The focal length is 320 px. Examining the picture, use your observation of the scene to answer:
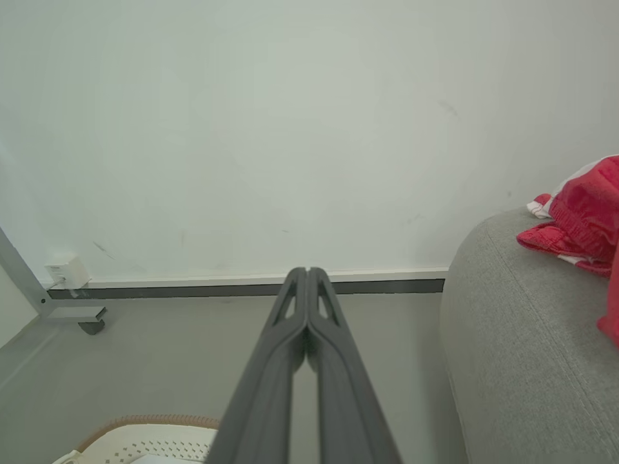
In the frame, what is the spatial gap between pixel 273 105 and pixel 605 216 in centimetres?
54.3

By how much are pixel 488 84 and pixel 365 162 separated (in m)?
0.245

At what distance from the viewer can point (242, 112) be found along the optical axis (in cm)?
64.2

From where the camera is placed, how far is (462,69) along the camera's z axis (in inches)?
21.42

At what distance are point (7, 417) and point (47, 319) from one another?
0.832 feet

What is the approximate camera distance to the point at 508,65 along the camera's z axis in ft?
1.738

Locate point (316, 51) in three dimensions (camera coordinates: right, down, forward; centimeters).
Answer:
(1.1, -31.5, 57.0)

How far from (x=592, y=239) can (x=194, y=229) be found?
0.758 metres

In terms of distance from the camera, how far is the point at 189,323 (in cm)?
82.0

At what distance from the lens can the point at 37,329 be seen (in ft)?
2.690

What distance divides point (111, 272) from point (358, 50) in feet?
2.885

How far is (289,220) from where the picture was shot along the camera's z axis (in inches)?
29.15

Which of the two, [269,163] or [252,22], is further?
[269,163]

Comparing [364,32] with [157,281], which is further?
[157,281]

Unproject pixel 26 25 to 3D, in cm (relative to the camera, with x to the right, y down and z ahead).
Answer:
(-56.8, -41.6, 62.6)

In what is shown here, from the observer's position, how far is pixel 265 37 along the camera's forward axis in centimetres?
57.3

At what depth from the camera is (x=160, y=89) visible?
0.647 m

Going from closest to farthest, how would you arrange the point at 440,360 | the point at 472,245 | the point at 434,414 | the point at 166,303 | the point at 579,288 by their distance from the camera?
the point at 579,288 → the point at 472,245 → the point at 434,414 → the point at 440,360 → the point at 166,303

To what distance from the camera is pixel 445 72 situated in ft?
1.808

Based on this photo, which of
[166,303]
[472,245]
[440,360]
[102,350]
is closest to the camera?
[472,245]

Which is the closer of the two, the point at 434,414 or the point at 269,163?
the point at 434,414

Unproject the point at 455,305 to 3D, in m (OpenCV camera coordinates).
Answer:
(0.195, 0.098, 0.412)

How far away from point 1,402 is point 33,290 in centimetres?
27.1
